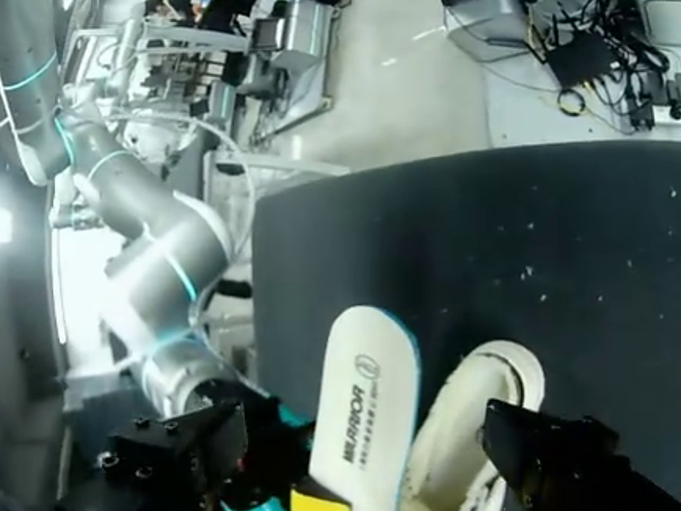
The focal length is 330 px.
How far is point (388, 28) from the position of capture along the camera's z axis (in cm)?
134.7

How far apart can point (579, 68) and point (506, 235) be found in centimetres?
80.4

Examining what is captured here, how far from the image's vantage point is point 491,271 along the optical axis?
0.266 metres

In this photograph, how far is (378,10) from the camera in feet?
4.563

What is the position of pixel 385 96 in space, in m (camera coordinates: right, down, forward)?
(0.191, -0.729, 1.378)

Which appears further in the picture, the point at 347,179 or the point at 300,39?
the point at 300,39

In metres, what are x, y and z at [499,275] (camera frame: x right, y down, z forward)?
(0.135, 0.015, 0.260)

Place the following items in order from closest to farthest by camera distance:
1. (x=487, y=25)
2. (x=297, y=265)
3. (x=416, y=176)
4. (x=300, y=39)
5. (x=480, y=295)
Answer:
(x=480, y=295) → (x=416, y=176) → (x=297, y=265) → (x=487, y=25) → (x=300, y=39)

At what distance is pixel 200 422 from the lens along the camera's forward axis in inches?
2.92

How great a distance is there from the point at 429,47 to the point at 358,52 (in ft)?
1.602

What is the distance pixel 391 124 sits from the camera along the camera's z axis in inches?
53.28

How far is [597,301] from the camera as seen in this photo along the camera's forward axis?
0.624 feet

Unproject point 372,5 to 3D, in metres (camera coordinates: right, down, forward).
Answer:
(0.145, -1.378, 1.425)

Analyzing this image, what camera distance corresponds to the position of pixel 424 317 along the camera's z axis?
1.072 ft

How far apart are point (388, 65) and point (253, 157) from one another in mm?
750

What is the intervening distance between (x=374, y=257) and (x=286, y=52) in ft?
5.431

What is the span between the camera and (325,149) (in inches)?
68.78

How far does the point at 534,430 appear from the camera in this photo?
66mm

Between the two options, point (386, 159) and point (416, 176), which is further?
point (386, 159)

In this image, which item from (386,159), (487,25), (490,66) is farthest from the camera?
(386,159)

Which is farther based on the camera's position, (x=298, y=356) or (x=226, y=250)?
(x=298, y=356)

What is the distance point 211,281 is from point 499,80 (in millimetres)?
1008

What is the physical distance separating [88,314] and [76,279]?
1.669ft
